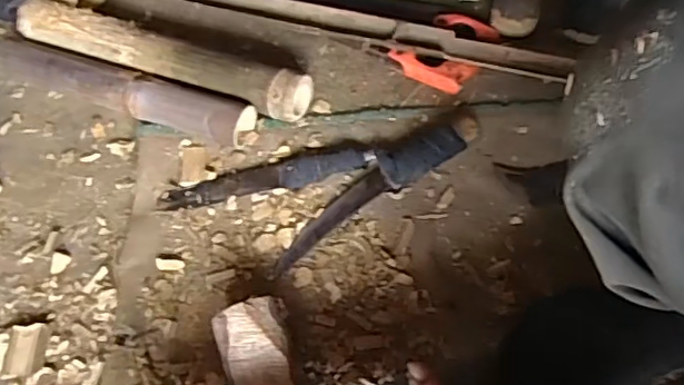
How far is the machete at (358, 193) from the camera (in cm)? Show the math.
Opposite edges: (270, 273), (477, 127)
Real size ≈ 30.1 cm
Apparent size = √((477 − 270)² + (273 − 127)²) = 253 px
Focal length ≈ 630 px
Distance = focal length × real size ÷ apparent size = 630 × 30.1 ÷ 253 = 75.0 cm
